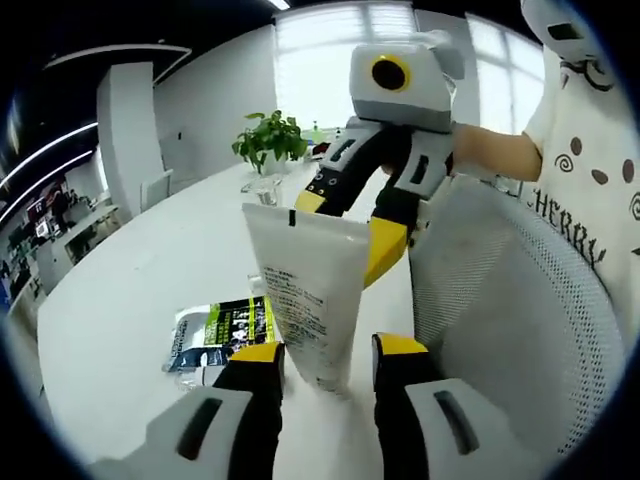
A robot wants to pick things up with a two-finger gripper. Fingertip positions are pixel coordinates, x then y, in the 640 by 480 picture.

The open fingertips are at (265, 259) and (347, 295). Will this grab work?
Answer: No

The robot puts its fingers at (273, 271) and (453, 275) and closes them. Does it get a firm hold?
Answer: No

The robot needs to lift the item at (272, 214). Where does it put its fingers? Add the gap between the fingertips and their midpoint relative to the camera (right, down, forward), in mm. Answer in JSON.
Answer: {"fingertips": [[228, 268], [401, 276]], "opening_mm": 80, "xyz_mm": [-8, 15, 88]}

